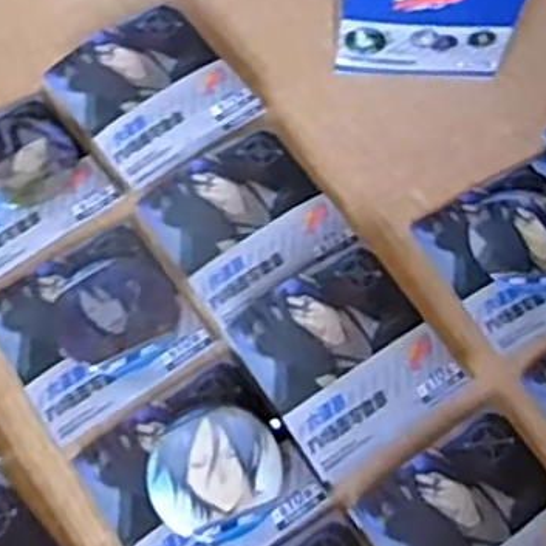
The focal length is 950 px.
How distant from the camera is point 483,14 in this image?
18.76 inches

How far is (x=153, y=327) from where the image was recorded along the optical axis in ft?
1.472

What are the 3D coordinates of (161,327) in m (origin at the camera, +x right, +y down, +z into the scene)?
(-0.052, 0.025, 0.450)

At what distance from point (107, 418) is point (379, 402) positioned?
0.122m

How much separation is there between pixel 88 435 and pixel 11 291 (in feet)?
0.259

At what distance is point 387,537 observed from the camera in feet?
1.358

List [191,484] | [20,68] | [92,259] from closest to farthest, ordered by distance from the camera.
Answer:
[191,484] < [92,259] < [20,68]

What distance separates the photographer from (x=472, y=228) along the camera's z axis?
0.475m

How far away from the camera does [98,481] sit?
1.379 ft

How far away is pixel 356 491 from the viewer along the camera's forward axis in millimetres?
428

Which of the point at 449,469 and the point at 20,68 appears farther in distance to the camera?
the point at 20,68

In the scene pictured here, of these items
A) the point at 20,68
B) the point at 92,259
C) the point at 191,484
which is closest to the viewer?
the point at 191,484

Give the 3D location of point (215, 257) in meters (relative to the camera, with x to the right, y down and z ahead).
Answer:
(-0.028, -0.008, 0.463)

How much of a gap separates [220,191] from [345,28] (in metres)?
0.110

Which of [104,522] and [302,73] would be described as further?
[302,73]

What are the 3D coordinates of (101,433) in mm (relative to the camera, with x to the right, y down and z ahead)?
(-77, 71, 433)

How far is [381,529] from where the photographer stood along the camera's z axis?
0.414 meters

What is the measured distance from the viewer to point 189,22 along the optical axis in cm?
52.7

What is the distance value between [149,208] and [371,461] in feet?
0.536

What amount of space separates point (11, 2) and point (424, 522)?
1.178 feet

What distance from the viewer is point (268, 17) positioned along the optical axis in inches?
21.17

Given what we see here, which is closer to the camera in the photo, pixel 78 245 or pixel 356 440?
pixel 356 440

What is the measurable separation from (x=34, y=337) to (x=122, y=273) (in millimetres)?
50
